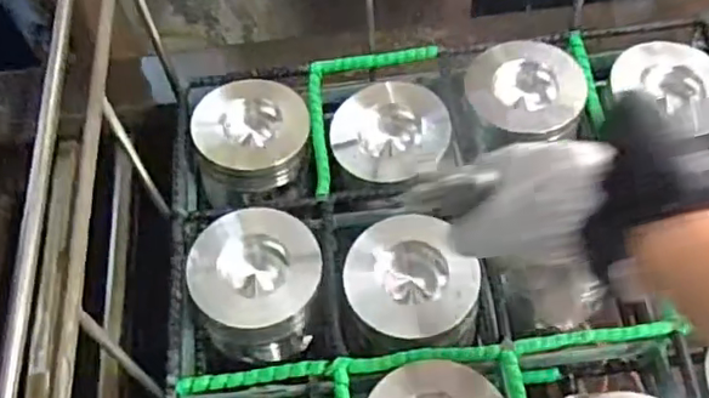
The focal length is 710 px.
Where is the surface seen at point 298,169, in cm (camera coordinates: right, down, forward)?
(-5.5, -2.9, 69.3)

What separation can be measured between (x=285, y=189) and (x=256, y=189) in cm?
2.8

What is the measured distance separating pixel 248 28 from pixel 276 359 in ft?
2.896

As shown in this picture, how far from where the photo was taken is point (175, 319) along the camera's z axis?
1.897ft

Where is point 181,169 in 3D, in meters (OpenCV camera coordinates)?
(-0.165, -0.028, 0.681)

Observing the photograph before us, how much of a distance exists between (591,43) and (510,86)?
17.0 centimetres

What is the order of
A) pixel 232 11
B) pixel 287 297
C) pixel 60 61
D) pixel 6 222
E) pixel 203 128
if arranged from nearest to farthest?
pixel 60 61
pixel 287 297
pixel 203 128
pixel 6 222
pixel 232 11

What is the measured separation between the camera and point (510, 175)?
1.315ft

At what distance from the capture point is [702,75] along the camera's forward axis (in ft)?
2.159

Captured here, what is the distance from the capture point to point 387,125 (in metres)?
0.665

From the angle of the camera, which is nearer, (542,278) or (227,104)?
(542,278)

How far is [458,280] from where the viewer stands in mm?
573

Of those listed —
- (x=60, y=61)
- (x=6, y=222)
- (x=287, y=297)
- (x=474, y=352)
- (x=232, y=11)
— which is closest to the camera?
(x=60, y=61)

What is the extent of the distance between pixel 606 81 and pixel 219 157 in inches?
14.71

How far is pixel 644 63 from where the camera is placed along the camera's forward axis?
661 millimetres

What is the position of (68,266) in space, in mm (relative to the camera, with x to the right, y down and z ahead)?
(-289, 68, 720)

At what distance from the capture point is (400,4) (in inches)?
48.66

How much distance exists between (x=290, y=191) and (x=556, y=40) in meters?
0.304

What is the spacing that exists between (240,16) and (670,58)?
87.1 centimetres

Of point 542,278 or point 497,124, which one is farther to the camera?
point 497,124

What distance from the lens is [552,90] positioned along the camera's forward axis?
2.211 feet

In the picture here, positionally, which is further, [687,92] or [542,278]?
[687,92]

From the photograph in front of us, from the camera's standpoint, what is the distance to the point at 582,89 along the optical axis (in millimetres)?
670
